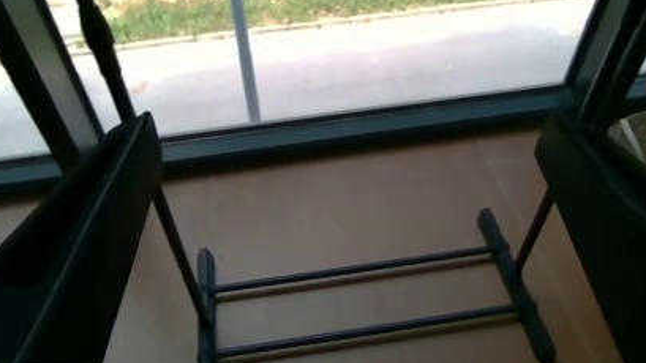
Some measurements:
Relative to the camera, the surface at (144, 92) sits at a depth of 144 centimeters.
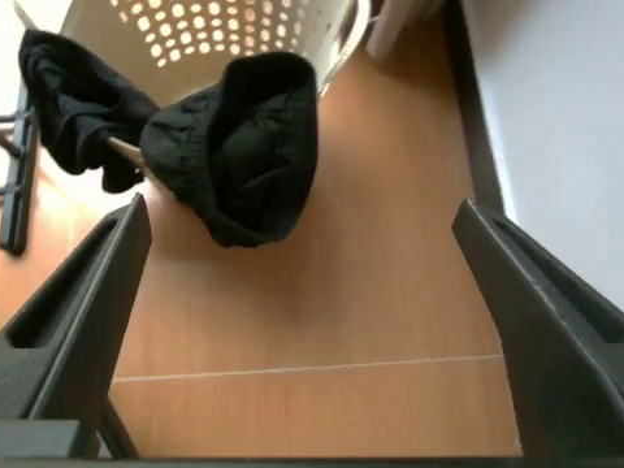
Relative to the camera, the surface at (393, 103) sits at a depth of 93 centimeters.
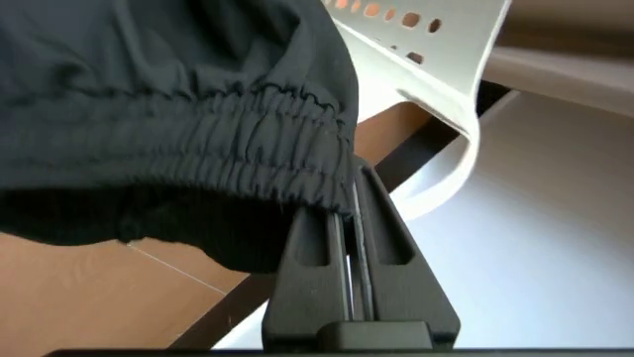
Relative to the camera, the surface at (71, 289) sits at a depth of 58 centimeters.
